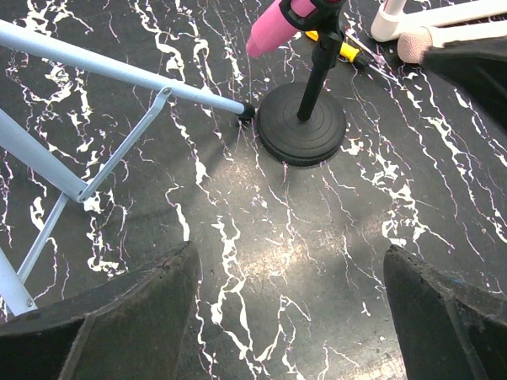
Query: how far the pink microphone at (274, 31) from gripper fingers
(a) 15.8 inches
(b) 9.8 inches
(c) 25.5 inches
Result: (b)
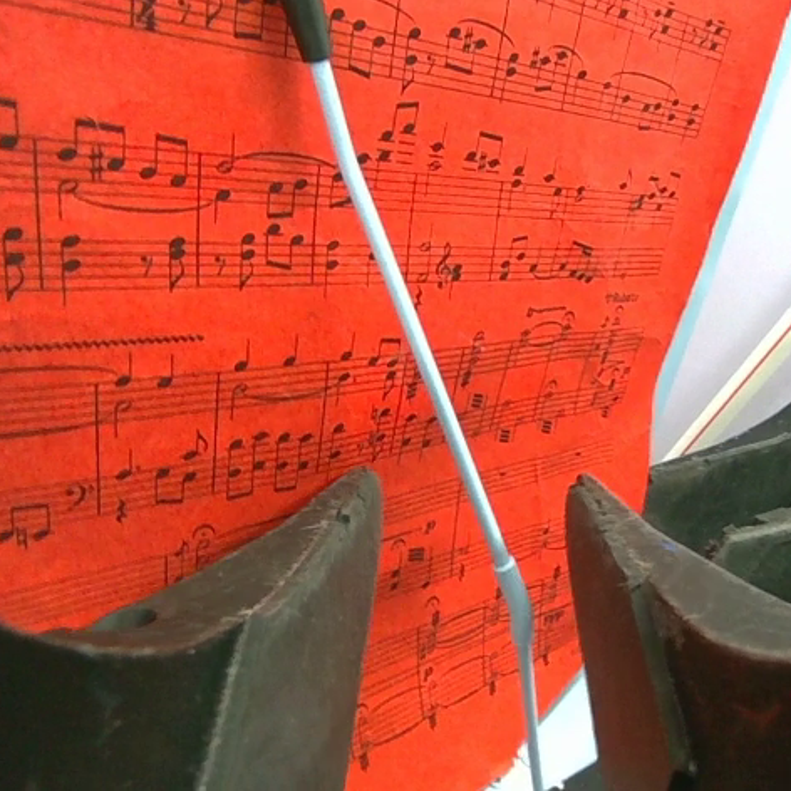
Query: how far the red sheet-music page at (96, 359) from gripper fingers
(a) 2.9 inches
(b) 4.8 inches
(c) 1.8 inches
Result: (a)
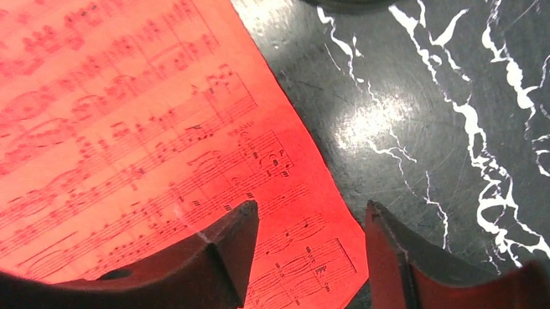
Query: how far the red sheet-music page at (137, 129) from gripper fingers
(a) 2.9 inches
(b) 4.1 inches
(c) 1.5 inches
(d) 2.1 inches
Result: (b)
